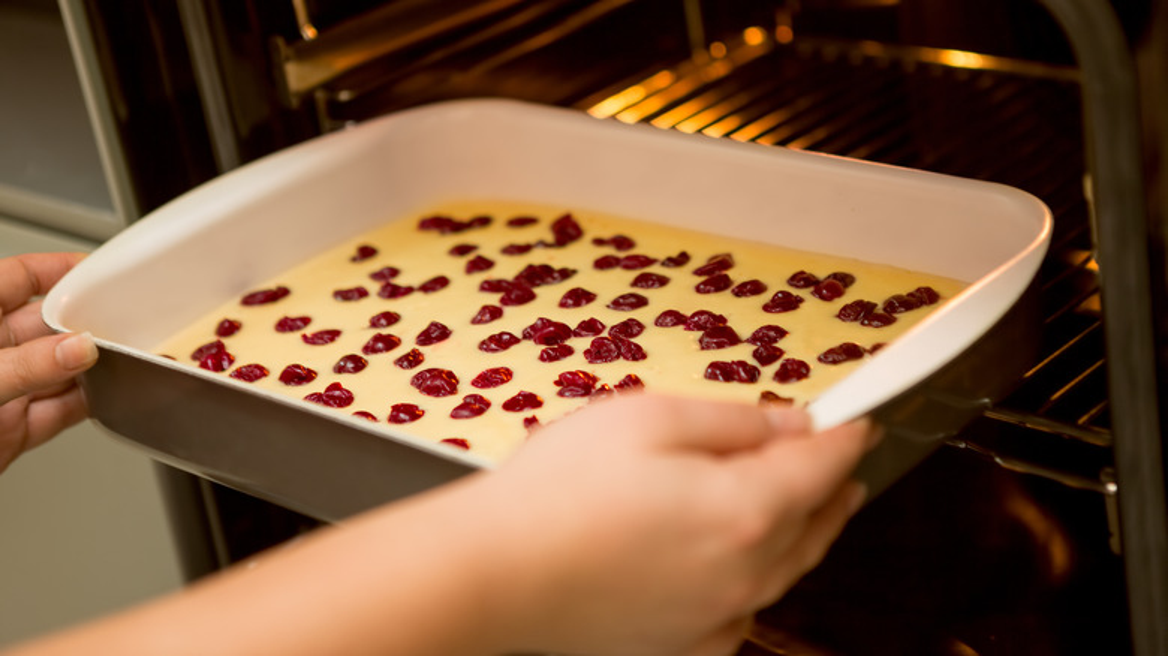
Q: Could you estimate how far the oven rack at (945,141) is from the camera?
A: I'd say 98.3 cm.
